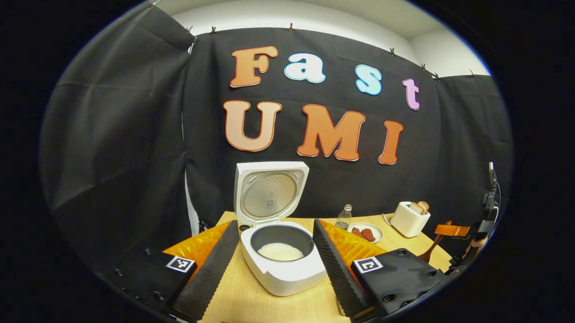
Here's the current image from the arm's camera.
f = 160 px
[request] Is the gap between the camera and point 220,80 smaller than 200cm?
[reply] yes
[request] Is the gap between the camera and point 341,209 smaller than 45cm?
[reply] no
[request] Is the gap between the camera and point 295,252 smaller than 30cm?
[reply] no
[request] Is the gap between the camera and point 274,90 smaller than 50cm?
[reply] no
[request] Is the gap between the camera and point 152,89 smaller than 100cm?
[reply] yes
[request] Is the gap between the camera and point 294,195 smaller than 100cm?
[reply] yes
